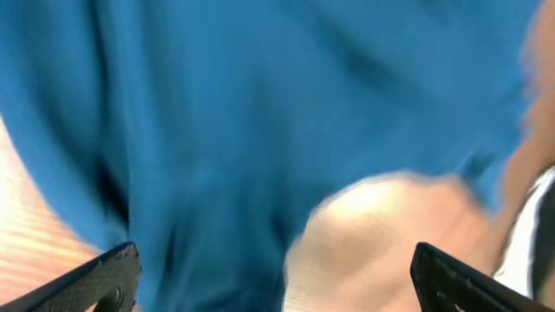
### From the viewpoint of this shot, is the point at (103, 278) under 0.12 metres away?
yes

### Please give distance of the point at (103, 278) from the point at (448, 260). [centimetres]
approx. 10 centimetres

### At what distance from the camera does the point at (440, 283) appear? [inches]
approx. 3 inches

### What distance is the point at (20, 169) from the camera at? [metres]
approx. 0.17 metres

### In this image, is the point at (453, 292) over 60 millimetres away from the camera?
yes

